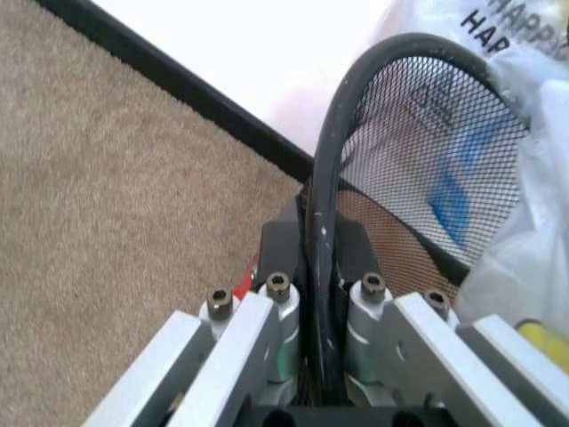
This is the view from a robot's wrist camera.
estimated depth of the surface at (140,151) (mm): 406
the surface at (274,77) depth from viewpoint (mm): 394
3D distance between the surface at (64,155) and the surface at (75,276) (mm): 121
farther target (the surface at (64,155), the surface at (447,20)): surface at (64,155)
